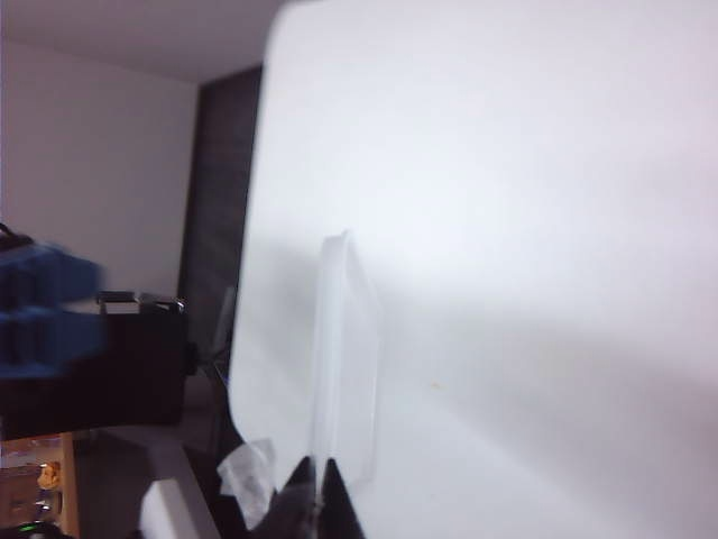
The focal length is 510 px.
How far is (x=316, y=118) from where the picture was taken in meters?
0.465

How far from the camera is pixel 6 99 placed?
2767mm

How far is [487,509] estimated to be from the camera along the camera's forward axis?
0.834ft

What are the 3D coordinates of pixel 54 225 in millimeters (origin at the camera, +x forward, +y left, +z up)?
(3026, 1835, 252)

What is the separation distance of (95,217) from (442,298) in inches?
131.18

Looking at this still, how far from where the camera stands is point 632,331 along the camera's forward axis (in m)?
0.200

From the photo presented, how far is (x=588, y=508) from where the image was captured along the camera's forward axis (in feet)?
0.685

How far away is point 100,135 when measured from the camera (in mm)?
3065

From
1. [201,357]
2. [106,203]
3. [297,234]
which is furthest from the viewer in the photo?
[106,203]

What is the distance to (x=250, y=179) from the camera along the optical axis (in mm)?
2690

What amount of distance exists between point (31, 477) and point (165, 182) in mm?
2084

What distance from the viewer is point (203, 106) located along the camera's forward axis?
11.529 feet

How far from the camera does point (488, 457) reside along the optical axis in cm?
25.7

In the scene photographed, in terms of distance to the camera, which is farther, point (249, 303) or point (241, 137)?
point (241, 137)

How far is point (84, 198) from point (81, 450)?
61.51 inches

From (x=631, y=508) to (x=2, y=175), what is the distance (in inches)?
135.19

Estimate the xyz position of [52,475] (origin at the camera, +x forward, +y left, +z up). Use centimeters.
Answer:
(170.9, 104.8, -69.4)

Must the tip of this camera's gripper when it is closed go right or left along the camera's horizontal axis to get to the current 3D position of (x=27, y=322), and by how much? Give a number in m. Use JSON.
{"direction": "left", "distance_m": 0.173}

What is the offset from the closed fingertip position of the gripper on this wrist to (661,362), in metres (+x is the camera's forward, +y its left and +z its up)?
(0.094, -0.118, 0.002)

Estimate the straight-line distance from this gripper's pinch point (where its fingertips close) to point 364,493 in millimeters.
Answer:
279

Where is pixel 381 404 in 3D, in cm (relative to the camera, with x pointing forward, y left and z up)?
(33.9, -1.1, -9.1)

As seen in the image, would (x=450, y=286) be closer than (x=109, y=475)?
Yes

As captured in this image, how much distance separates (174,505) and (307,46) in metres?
0.480

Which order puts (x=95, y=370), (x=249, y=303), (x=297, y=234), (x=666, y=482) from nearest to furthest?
(x=666, y=482)
(x=297, y=234)
(x=249, y=303)
(x=95, y=370)

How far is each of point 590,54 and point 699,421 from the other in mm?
158

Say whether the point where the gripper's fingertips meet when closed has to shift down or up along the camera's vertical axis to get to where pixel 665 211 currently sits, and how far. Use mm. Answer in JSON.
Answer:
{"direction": "up", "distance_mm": 58}

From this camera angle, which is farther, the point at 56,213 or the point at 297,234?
the point at 56,213
